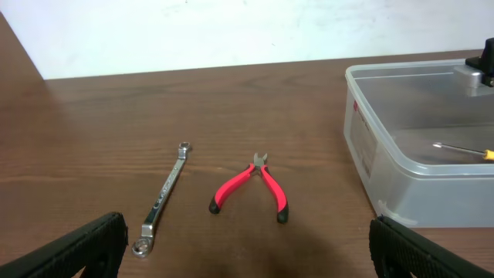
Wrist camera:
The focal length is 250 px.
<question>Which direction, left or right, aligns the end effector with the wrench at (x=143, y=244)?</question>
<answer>Left.</answer>
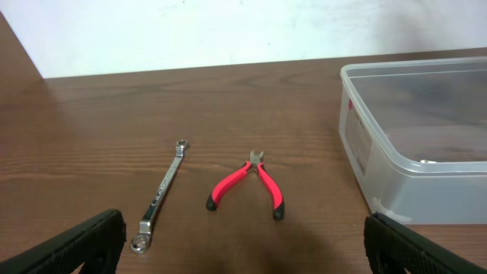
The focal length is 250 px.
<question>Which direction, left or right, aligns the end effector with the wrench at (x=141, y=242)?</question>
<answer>Left.</answer>
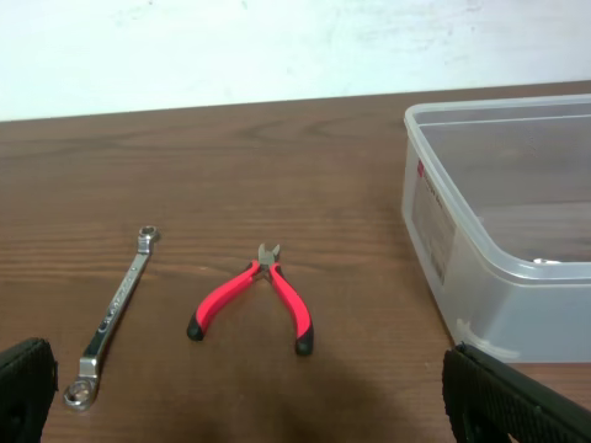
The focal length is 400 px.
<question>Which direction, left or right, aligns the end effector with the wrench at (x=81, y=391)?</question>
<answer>Left.</answer>
